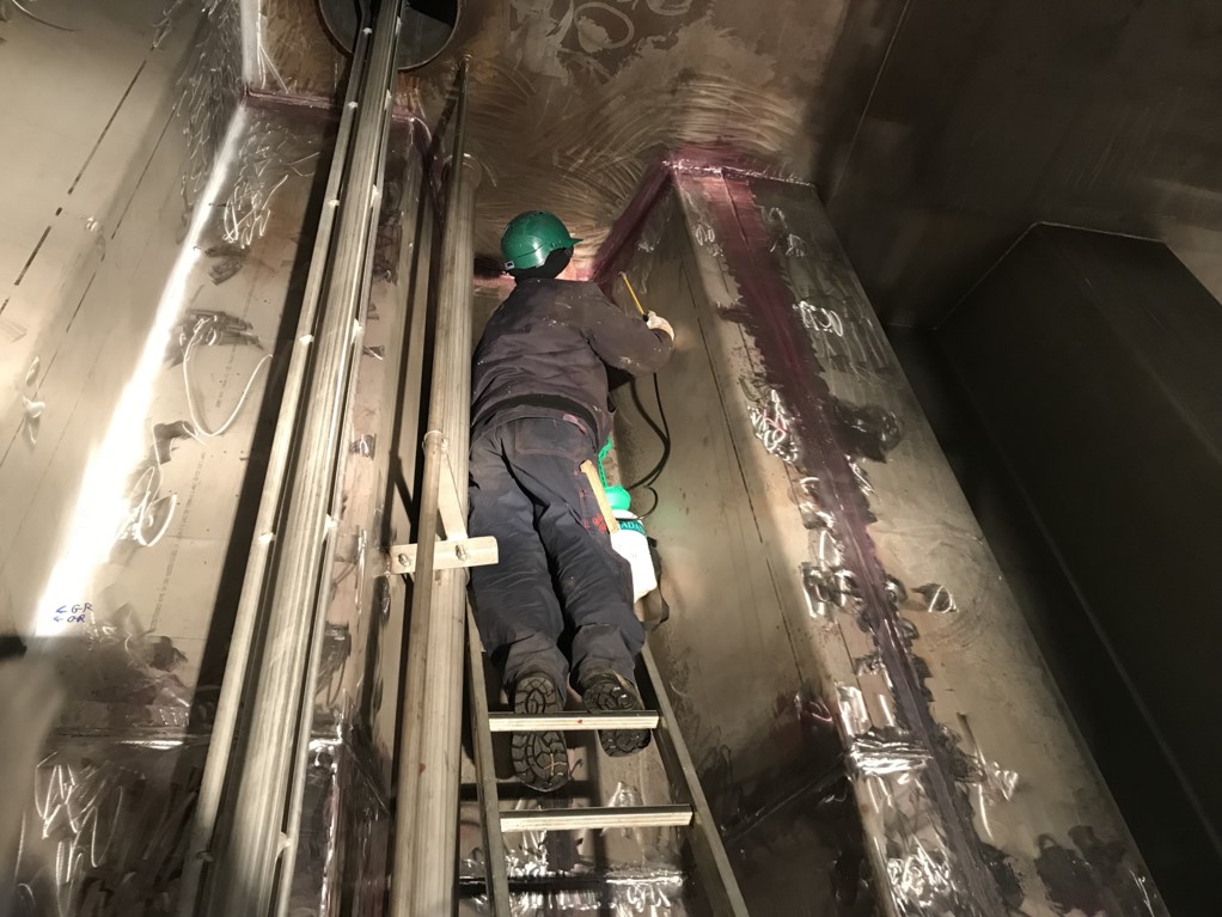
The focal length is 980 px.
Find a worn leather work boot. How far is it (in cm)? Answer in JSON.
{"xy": [539, 746], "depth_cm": 230.7}
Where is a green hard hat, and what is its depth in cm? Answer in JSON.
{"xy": [533, 238], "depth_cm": 339.6}
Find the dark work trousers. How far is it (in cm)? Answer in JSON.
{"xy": [547, 555], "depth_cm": 274.1}
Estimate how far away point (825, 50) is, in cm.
352.0
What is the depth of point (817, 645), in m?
2.431
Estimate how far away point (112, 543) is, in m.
2.192
